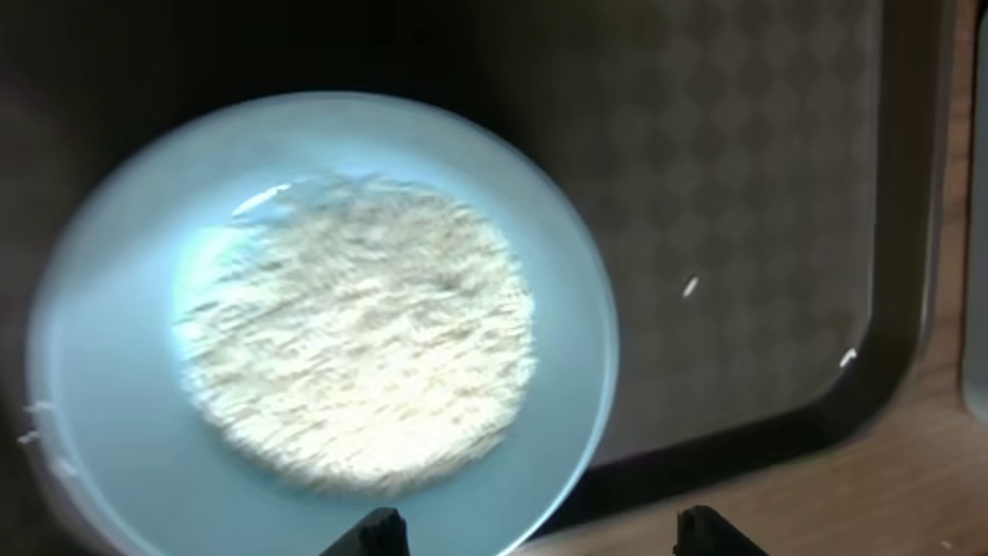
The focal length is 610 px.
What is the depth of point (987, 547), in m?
0.287
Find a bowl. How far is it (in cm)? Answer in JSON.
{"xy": [221, 528], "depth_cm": 14.5}
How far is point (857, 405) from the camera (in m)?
0.226
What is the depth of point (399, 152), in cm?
14.8
